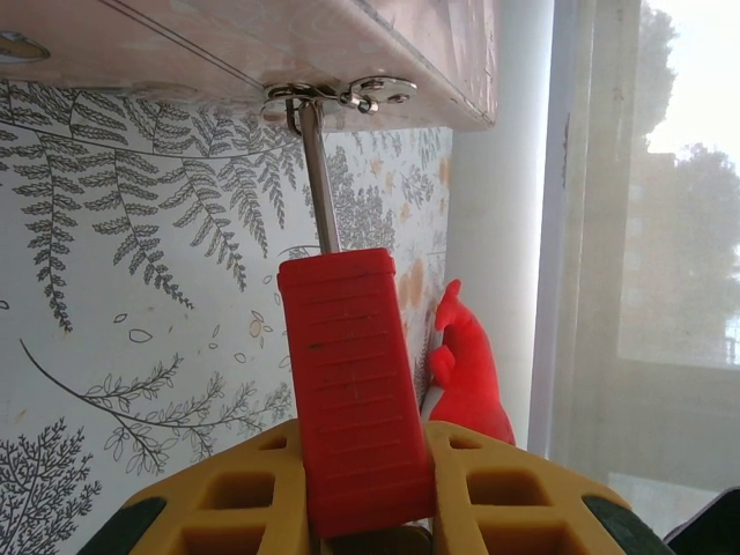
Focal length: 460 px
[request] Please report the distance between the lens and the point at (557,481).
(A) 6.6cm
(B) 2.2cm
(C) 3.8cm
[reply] (A) 6.6cm
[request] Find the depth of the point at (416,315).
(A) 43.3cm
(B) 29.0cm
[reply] (A) 43.3cm
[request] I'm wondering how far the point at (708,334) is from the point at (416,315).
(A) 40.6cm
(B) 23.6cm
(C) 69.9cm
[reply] (A) 40.6cm
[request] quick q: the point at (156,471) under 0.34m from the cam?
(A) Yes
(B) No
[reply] (A) Yes
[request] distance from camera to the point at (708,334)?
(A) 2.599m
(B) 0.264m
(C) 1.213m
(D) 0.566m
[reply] (D) 0.566m
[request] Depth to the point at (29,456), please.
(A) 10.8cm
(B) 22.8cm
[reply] (A) 10.8cm
